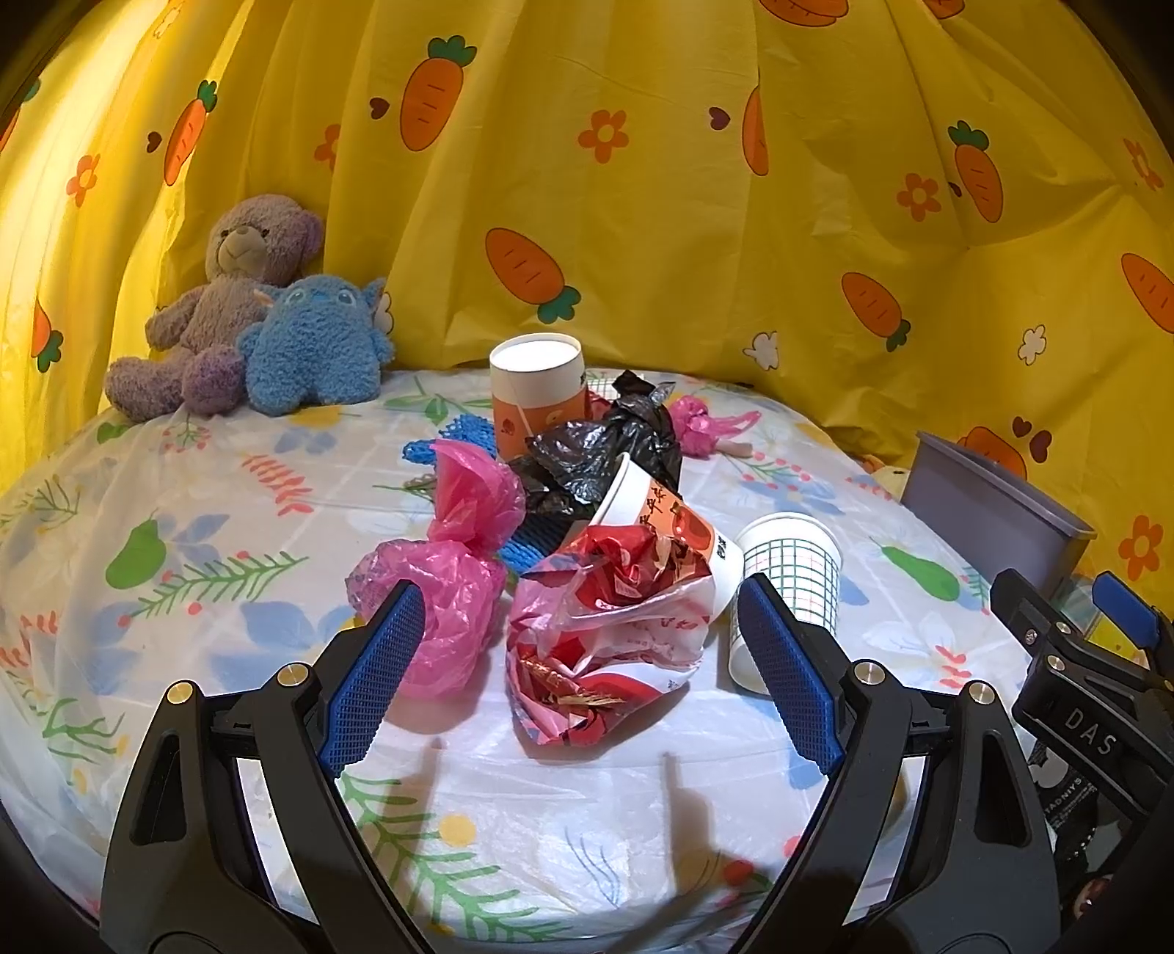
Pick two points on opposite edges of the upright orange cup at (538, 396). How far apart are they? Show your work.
True size ≈ 5.4 cm
Edge pixels: (492, 403), (587, 390)
Apparent size = √((587 - 492)² + (403 - 390)²) = 96 px
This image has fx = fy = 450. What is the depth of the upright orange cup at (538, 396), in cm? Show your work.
Depth = focal length · true size / apparent size = 450 · 5.4 / 96 = 25.3 cm
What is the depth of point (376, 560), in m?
0.162
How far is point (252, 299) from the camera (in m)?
0.456
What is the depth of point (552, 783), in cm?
14.1
